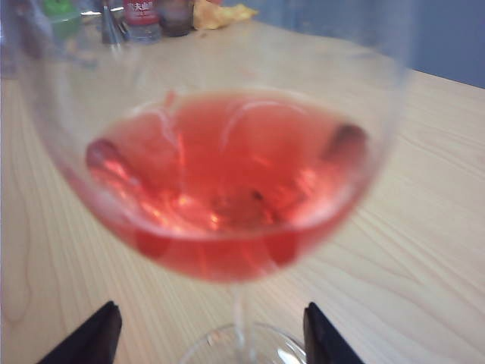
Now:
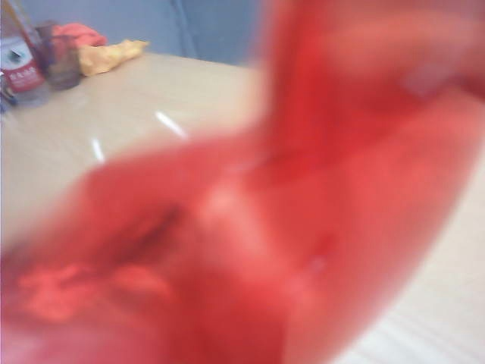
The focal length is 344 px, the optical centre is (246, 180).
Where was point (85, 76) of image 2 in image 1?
[195, 29]
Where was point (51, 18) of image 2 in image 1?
out of view
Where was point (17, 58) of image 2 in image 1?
out of view
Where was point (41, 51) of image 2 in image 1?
out of view
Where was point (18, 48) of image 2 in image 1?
out of view
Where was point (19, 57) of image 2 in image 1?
out of view
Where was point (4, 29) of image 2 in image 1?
out of view
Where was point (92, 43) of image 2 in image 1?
[208, 0]
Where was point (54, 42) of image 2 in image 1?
out of view
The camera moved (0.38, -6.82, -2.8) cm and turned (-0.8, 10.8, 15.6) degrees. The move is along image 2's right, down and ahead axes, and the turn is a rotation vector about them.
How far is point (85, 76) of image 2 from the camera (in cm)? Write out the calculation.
Match in image 1: (195, 29)
Lens distortion: small
Corrected for the turn = (195, 29) rotated by (0.8, -10.8, -15.6) degrees = (83, 44)
Shift in y = 44 - 76 = -32 px
Pixels from centre = 44 - 180 = -136 px
Depth = (focal length * move down - pixels from centre * move ahead) / shift = (344 * (-6.82) - (-136) * (-2.8)) / (-32) = (-2346.08 - 380.8) / (-32) = -2726.88 / (-32) = 85.2 cm
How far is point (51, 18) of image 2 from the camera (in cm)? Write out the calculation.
Match in image 1: out of view, so can't triangulate
Depth ≈ 83.4 cm
